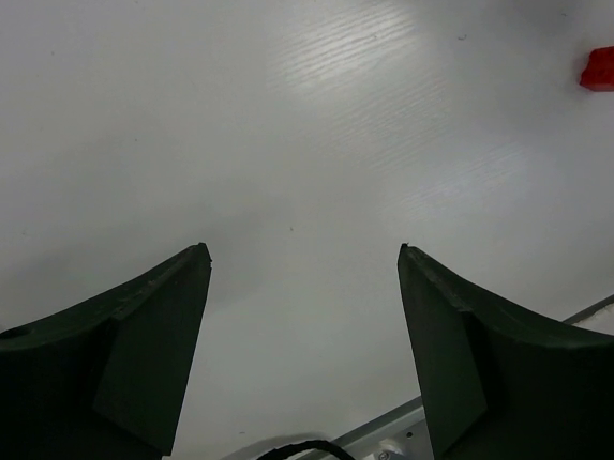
<question>How far ahead of the fingertips, along the gripper's axis, is the red lego at (613, 64) (millimetres)? Format: JSON</question>
<answer>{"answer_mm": 213}</answer>
<question>Please report the left/right offset of the red lego at (613, 64) from the gripper. Use millimetres. Format: JSON Use signs: + is right.</question>
<answer>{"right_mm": 240}</answer>
